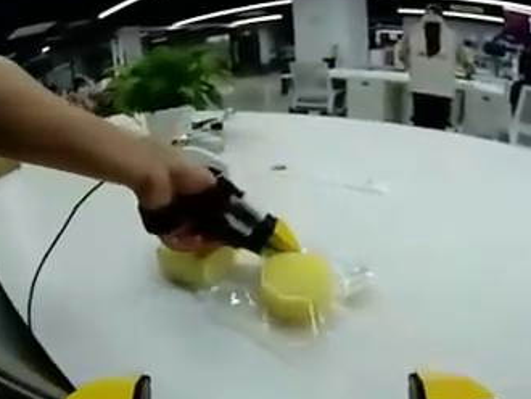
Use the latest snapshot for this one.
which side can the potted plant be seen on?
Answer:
left
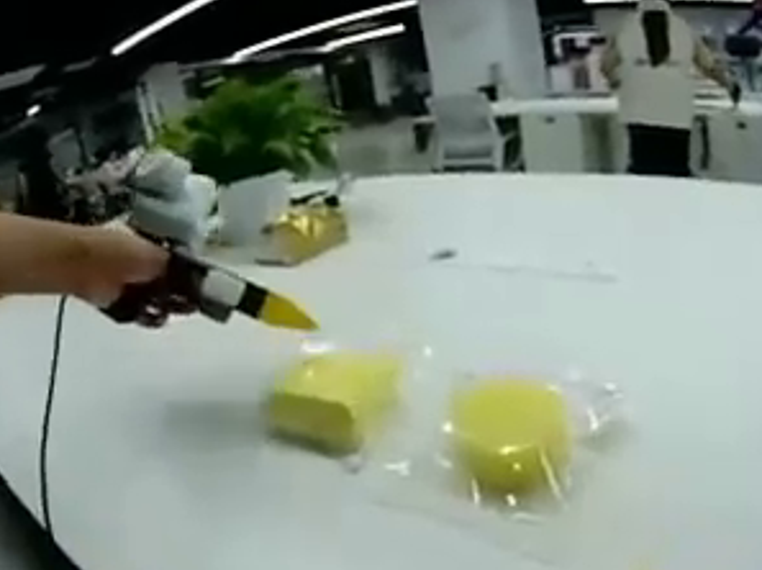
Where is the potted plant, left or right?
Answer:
left
